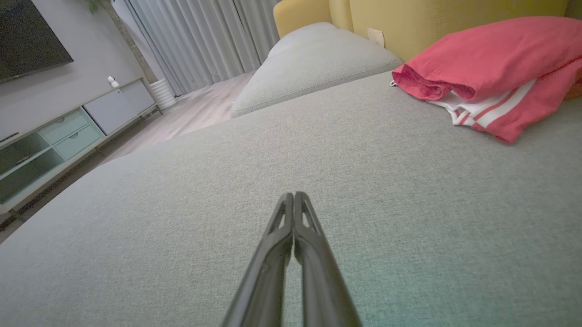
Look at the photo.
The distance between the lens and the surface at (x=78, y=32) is 7.6 feet.
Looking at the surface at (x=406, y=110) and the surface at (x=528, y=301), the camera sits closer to the surface at (x=528, y=301).
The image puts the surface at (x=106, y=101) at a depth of 7.1 feet.
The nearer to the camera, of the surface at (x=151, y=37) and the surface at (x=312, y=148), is the surface at (x=312, y=148).
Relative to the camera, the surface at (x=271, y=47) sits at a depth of 11.2 feet.
